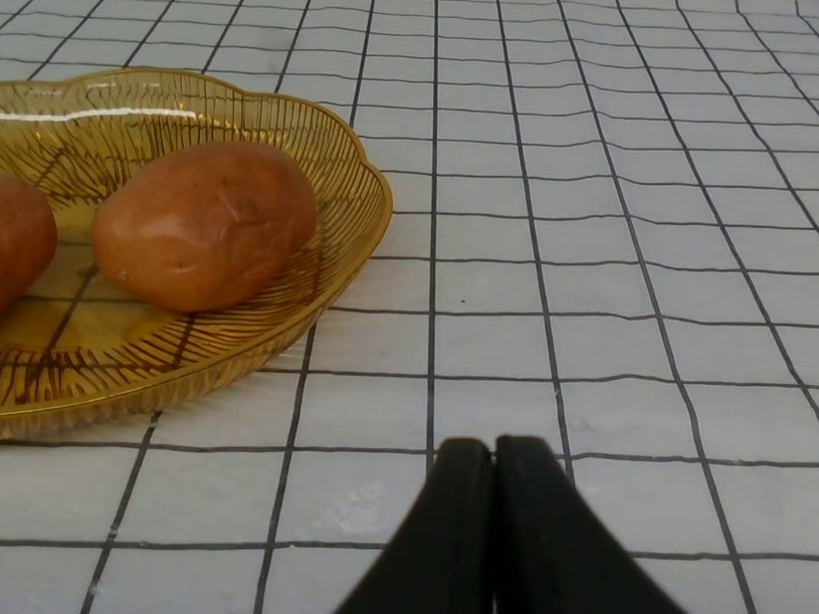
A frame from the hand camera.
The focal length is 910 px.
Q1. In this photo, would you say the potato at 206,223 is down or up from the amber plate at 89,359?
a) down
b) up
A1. b) up

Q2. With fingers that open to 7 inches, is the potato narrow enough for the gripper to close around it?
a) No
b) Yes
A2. b) Yes

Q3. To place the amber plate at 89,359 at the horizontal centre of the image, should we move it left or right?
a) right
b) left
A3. a) right

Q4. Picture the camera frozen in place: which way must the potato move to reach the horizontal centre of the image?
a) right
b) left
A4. a) right

